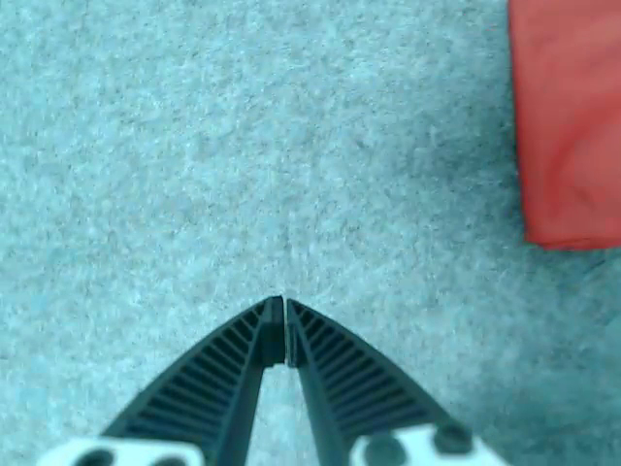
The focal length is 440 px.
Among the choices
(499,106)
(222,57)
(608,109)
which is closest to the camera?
(608,109)

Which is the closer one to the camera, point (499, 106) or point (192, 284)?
point (499, 106)

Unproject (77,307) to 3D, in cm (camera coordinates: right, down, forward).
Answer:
(-16.2, 5.1, 30.7)

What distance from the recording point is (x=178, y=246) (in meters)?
0.295

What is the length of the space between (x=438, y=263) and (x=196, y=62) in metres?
0.206

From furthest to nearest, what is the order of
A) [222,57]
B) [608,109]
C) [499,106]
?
[222,57] → [499,106] → [608,109]

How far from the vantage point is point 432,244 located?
0.874 ft

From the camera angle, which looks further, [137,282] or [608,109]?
[137,282]

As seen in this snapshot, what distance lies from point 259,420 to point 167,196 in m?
0.159

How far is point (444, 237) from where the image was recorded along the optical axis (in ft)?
0.870

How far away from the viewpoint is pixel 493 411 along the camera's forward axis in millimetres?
258

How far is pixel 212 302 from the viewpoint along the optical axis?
29.0cm

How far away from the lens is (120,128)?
30.4 centimetres

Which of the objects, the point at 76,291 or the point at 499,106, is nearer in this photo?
the point at 499,106

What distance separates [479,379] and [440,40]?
0.205 m

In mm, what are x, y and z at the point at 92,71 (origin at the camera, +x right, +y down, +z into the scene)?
(-152, -114, 309)

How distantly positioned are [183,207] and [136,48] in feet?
0.381

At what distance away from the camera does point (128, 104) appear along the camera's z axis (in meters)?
0.303

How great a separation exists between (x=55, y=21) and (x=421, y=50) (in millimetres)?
259

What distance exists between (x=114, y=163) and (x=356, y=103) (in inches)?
6.68

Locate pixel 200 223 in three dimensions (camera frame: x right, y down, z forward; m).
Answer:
(-0.072, -0.007, 0.293)

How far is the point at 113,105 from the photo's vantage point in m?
0.305

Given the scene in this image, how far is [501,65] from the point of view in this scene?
0.858 feet
